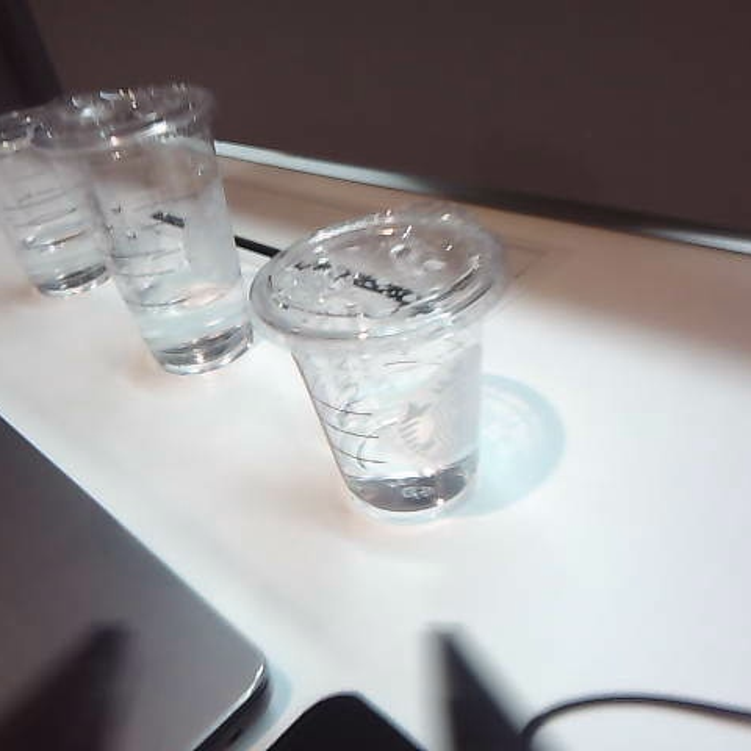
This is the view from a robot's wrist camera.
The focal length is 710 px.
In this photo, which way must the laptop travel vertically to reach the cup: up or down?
Up
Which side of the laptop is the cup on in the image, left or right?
Right
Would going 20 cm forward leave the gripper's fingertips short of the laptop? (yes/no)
No
